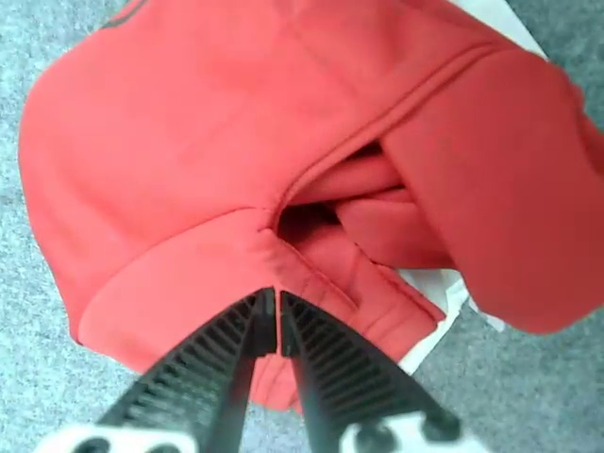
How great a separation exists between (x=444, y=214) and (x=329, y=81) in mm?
48

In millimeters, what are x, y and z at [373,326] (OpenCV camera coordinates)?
(25, 33, 144)

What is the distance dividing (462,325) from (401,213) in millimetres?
104

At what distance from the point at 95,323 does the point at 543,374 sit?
0.199 m

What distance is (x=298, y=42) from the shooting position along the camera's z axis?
0.124 m

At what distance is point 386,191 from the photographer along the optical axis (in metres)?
0.123

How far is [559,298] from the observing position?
0.117 m

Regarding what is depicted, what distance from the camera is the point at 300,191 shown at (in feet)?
0.412

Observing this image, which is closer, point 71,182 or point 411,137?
point 411,137

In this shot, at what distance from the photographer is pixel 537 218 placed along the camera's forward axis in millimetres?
108

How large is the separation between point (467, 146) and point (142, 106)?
103 millimetres

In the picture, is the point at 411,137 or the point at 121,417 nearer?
the point at 121,417

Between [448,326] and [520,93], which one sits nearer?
[520,93]

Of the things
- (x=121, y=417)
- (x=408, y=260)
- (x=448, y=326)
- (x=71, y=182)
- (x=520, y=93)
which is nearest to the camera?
(x=121, y=417)

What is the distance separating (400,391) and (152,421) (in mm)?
48

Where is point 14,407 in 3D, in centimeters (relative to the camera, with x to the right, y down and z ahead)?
(-16.9, 10.6, 25.0)

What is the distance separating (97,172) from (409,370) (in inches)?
6.27

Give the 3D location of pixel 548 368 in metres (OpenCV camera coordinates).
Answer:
(0.114, 0.065, 0.196)

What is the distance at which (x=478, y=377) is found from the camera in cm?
20.2

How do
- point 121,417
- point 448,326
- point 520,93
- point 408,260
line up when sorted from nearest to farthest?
point 121,417, point 520,93, point 408,260, point 448,326

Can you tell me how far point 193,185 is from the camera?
13.4 cm

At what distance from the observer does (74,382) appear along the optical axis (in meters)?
0.240

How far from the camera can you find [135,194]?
14.5 centimetres
